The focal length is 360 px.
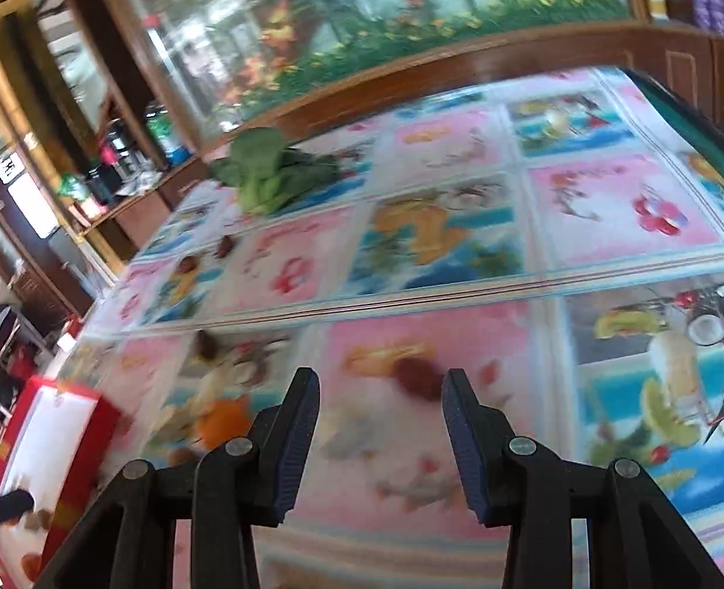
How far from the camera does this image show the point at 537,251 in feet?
0.691

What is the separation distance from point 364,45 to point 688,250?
122.1 centimetres

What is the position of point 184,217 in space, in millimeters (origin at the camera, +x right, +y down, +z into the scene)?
(-317, -134, 580)

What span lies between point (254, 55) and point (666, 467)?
4.779 feet

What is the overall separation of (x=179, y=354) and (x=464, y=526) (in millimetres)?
269

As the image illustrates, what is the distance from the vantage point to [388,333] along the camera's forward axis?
21.5cm

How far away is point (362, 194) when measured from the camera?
357mm

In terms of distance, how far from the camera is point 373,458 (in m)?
0.163

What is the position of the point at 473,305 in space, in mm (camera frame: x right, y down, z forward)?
(64, 7, 202)

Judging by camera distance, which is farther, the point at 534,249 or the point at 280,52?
the point at 280,52

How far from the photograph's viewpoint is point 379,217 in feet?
1.027

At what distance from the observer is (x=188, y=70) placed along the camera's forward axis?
1157 mm

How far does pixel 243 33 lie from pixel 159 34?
1.364 feet

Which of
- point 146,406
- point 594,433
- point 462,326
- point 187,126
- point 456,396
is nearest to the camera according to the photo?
point 456,396

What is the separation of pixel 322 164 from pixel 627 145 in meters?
0.323

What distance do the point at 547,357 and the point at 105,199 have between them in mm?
1930

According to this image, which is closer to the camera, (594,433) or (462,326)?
(594,433)

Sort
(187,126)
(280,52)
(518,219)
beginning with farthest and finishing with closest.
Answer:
(187,126) > (280,52) > (518,219)

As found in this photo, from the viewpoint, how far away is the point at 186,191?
1413 millimetres

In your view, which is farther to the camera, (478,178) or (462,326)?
(478,178)

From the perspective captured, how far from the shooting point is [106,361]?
35.2 centimetres

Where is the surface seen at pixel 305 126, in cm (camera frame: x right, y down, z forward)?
(-20.9, -59.7, 119.3)

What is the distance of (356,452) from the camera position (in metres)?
0.169
